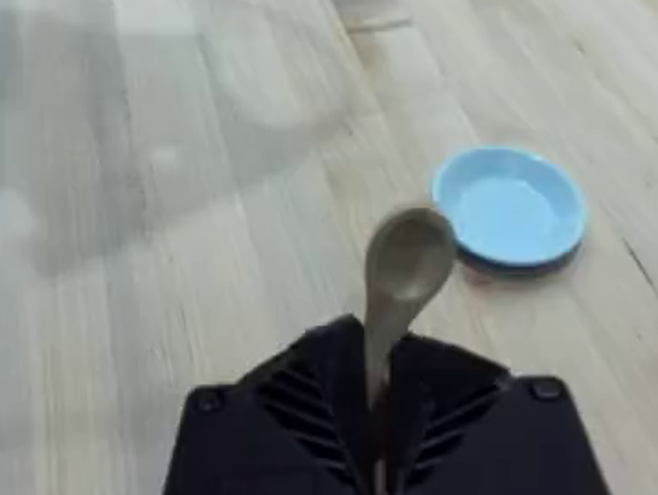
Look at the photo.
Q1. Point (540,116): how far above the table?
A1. Around 0.000 m.

